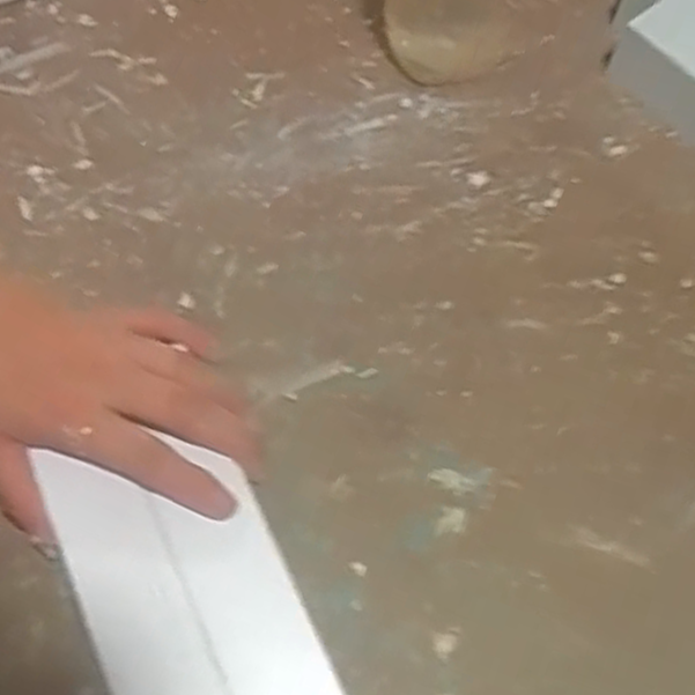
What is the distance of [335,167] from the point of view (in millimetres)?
496

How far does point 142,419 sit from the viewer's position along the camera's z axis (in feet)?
1.273

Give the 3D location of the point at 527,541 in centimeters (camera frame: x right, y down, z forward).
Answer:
(8.1, 8.6, 40.9)

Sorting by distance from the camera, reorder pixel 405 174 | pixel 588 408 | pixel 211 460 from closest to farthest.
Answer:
pixel 211 460
pixel 588 408
pixel 405 174

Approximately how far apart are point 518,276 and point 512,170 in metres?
0.070

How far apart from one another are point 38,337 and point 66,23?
249mm

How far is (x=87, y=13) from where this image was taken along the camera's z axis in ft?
1.749

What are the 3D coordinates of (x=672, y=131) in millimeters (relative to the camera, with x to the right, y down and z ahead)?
(187, -125, 512)

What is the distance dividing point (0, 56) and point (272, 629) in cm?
36.3

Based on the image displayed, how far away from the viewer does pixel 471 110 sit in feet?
1.695

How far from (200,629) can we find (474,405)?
16.2 centimetres

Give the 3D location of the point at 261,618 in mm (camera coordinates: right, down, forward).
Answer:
(-34, 108, 369)

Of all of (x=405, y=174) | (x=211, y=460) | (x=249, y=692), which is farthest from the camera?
(x=405, y=174)

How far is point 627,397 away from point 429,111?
0.649ft

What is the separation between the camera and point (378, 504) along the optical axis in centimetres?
41.2

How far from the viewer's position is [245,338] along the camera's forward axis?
17.34 inches

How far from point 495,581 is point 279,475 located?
106 mm

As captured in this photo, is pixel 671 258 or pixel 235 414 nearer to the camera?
pixel 235 414

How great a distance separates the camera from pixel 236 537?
1.263 feet

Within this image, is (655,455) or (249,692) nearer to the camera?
(249,692)

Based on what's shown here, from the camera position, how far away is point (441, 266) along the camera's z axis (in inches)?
18.49

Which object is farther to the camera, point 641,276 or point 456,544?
point 641,276

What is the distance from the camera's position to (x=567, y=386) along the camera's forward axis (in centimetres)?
44.4
